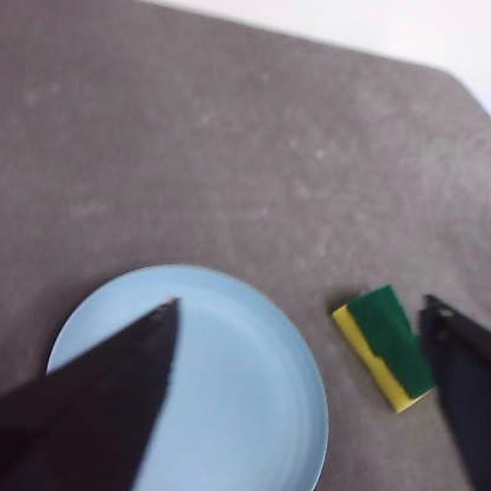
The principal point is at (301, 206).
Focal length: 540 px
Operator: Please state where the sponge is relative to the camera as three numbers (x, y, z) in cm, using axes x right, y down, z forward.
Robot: 7.7, 12.7, 48.8
